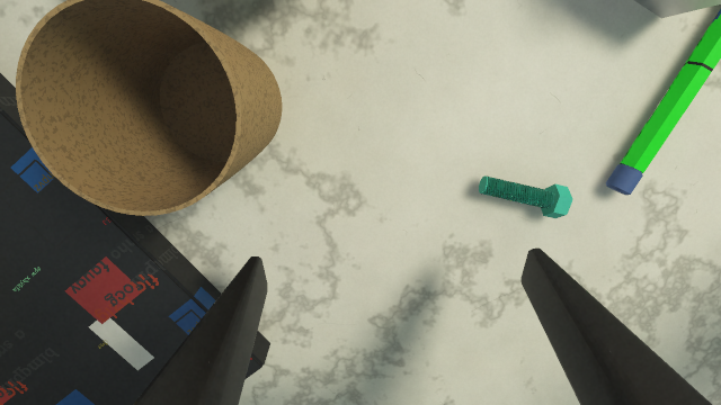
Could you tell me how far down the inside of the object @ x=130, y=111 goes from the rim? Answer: around 6.6cm
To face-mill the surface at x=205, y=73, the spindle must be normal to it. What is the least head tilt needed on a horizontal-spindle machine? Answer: around 90°
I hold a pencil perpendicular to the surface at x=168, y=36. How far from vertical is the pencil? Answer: around 88°
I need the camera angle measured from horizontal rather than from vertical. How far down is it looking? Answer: around 74°
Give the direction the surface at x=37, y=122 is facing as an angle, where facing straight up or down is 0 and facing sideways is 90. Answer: around 90°
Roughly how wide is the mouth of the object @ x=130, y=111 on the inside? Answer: around 4.9cm
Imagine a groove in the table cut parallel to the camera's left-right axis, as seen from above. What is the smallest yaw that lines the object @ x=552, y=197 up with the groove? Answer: around 13°
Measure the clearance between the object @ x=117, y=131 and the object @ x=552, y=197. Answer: around 8.6cm
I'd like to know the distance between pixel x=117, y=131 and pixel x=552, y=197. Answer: around 16.3cm
